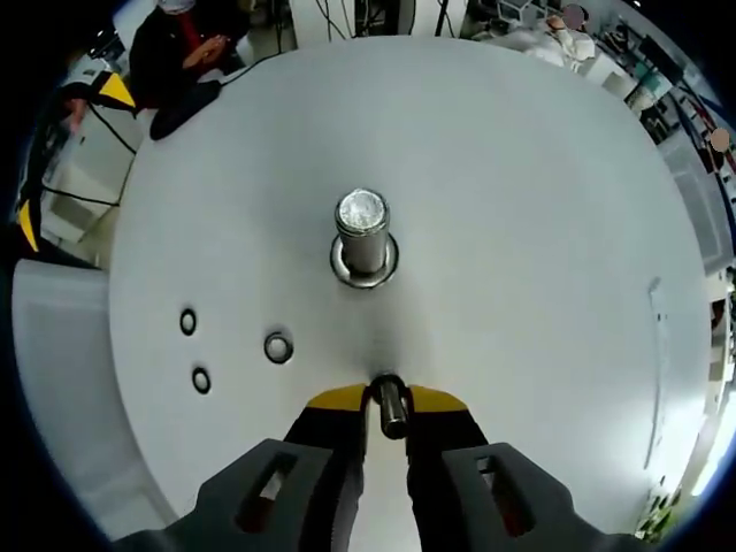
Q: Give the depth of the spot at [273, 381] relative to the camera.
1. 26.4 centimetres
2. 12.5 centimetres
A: 2
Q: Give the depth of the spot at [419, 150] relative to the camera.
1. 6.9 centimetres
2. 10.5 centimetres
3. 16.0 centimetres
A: 3
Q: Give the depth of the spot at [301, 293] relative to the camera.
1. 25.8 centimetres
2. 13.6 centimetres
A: 2
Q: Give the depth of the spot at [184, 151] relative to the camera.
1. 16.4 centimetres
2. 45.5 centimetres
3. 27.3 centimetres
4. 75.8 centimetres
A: 1
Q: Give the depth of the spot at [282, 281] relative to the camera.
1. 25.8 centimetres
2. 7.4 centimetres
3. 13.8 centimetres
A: 3
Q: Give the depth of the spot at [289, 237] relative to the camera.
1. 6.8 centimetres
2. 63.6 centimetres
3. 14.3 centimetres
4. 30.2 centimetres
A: 3
